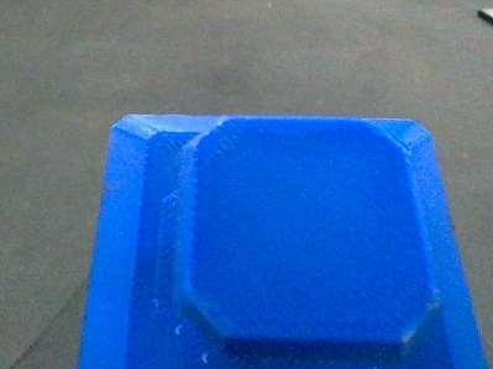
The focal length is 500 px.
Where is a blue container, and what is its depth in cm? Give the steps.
Location: (281, 256)
Edge pixels: (93, 270), (462, 270)
Size in the image = 462 - 93 = 369 px
True size ≈ 5.0 cm
Depth = focal length × true size / size in the image = 500 × 5.0 / 369 = 6.8 cm
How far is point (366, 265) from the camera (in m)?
0.06
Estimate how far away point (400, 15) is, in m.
1.01
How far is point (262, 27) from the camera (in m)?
0.90
